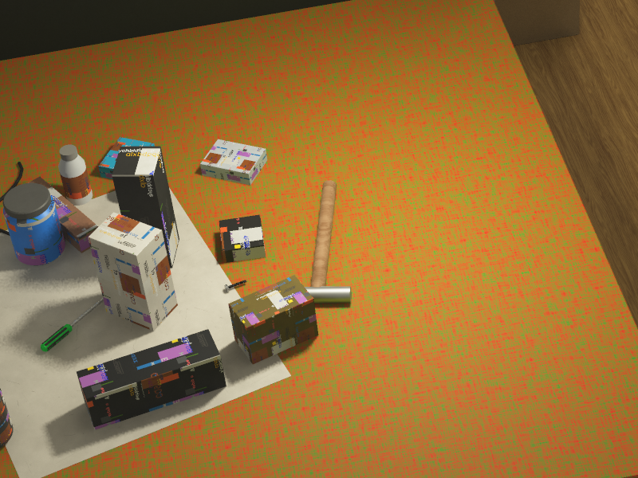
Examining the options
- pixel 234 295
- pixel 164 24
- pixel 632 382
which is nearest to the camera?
pixel 632 382

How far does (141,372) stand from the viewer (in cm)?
253.8

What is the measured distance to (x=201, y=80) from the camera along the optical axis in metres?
3.199

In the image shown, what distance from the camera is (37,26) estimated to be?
3275mm

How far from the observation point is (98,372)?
8.356 feet

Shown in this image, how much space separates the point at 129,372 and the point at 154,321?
17.1cm

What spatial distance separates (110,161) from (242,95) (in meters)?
0.306

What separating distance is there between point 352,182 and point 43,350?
0.626m

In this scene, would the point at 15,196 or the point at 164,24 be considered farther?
the point at 164,24

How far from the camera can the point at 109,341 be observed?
8.846ft

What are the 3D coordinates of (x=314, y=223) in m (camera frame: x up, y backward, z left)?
(0.027, -2.863, 0.008)

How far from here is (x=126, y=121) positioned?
312.6 cm

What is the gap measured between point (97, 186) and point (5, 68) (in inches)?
17.49

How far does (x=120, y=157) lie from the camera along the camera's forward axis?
271.4cm

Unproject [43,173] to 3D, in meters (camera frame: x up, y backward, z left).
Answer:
(0.120, -3.035, 0.501)

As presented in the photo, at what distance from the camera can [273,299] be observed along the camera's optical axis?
2.613 metres

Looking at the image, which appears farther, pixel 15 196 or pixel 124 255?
pixel 15 196
